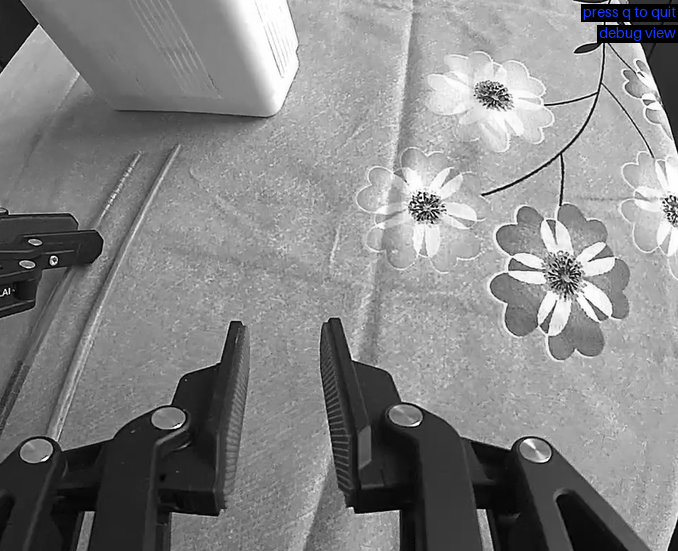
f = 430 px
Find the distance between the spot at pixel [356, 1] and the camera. Approx. 261 mm
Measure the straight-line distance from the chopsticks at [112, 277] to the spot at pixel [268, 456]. Approx. 120 mm
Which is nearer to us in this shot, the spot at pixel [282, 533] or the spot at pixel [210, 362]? The spot at pixel [282, 533]
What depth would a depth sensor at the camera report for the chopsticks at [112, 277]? Approx. 201 mm
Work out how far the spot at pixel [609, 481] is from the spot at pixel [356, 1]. Approx. 322 mm
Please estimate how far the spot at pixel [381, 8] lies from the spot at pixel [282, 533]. Approx. 310 mm
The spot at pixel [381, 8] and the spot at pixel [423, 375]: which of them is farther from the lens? The spot at pixel [381, 8]
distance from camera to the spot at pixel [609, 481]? Approx. 142 mm
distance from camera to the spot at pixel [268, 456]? Approx. 167 mm
